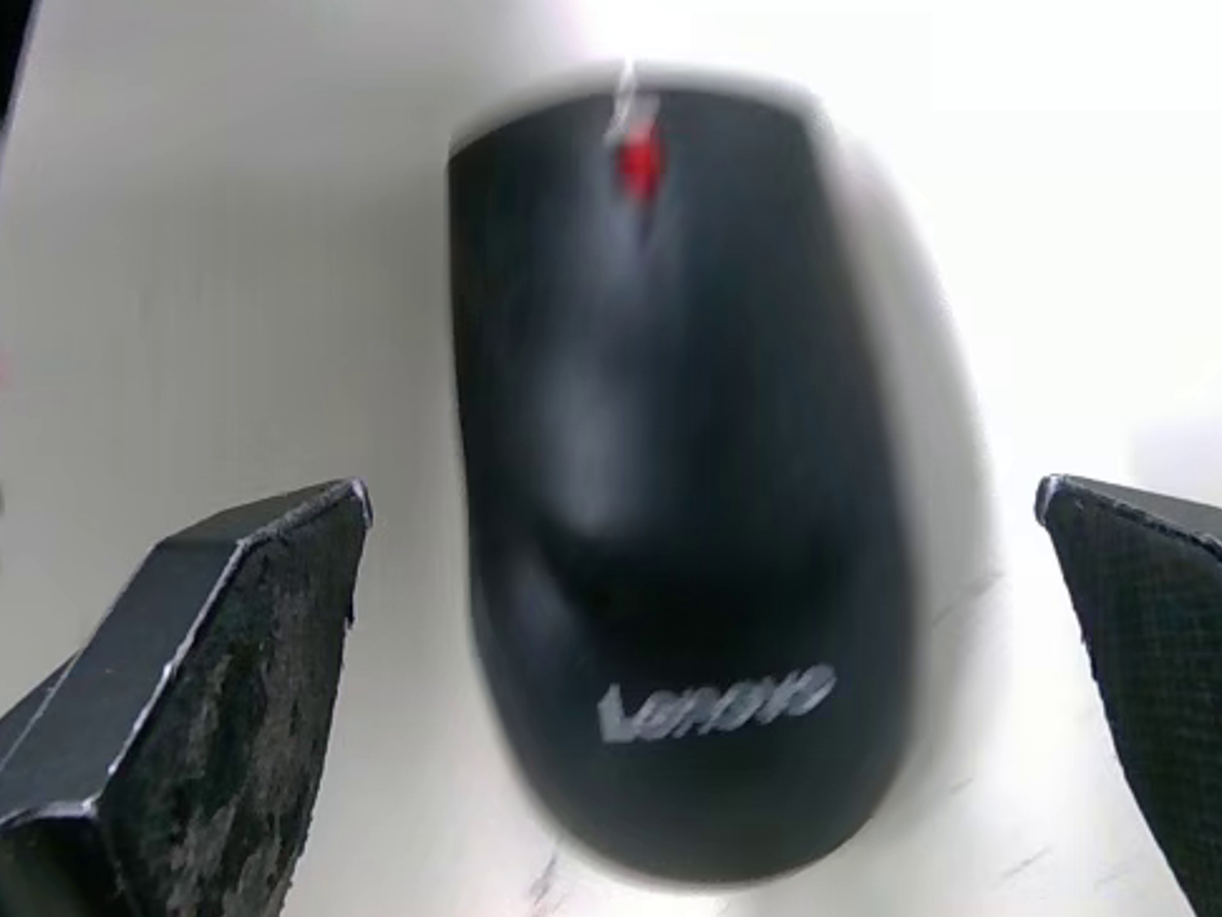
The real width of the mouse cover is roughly 0.06 meters.
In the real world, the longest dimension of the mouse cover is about 0.11 meters.
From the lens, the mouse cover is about 0.12 meters away.
